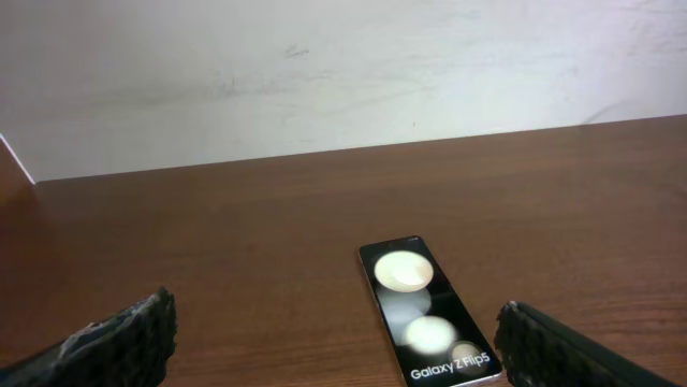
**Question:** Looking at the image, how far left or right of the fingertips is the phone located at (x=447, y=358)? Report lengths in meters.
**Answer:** 0.08 m right

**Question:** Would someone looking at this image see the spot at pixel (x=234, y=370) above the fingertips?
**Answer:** no

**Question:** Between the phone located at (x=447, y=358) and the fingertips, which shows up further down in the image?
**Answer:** the phone located at (x=447, y=358)

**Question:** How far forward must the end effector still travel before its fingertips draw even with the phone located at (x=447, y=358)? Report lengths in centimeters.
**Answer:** 11 cm

